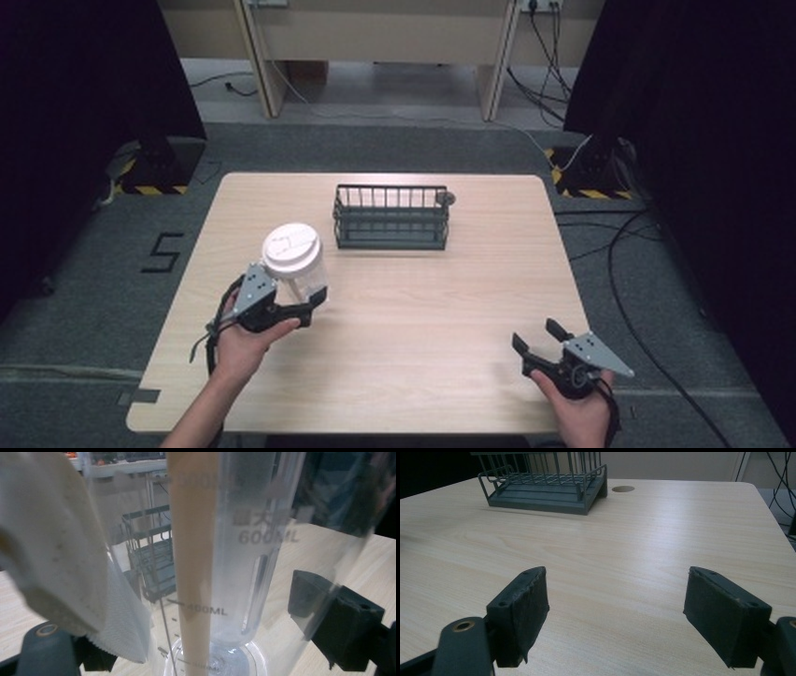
If you measured from the camera, would the surface at (317,664) or the surface at (361,582) be closer? Tell me briefly. -> The closer one is the surface at (317,664).
Range to the surface at (391,602)? Tell me briefly. -> That's 264 mm.
In the actual world, the surface at (391,602) is how far from the surface at (116,665)? Tell me briefly. -> Looks like 345 mm.
Quick one: depth of the surface at (116,665)? Tell me briefly. -> 196 mm from the camera.
Say whether the surface at (118,662) is located less than 300 mm from the camera that shot this. Answer yes or no. -> Yes
